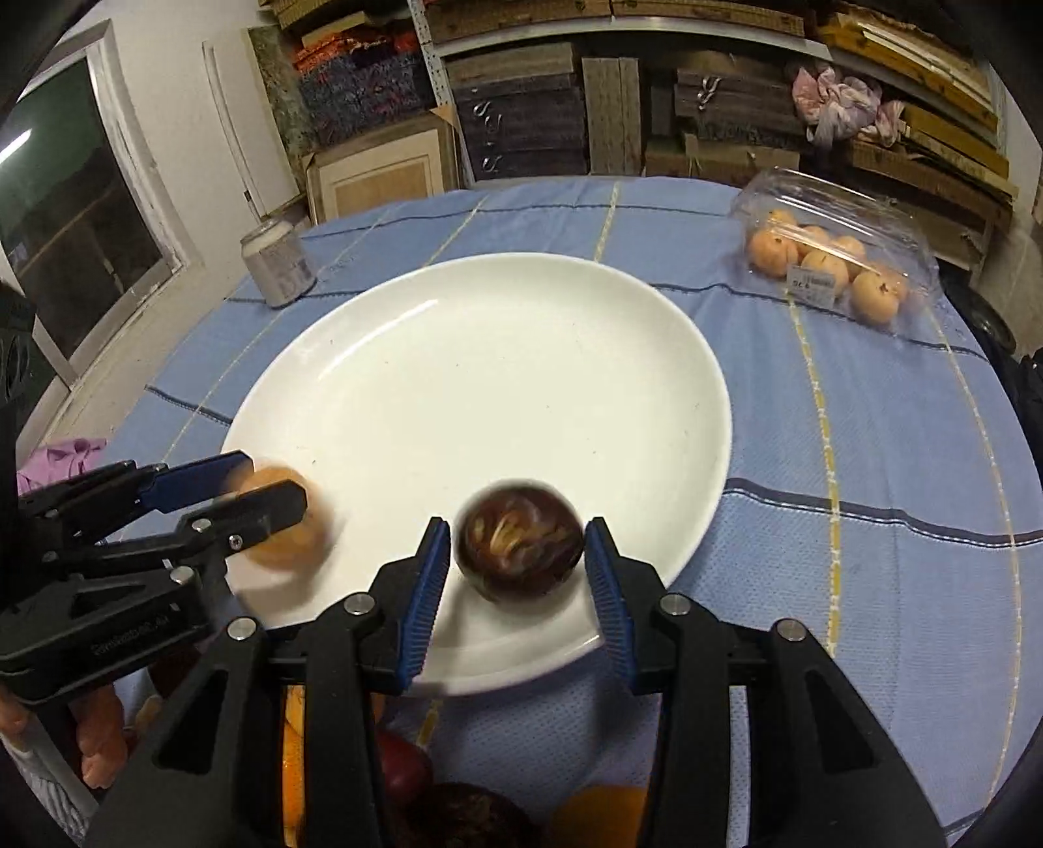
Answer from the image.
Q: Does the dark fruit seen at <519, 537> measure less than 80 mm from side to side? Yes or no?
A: yes
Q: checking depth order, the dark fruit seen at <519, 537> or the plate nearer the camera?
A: dark fruit
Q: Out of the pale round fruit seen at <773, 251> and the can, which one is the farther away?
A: can
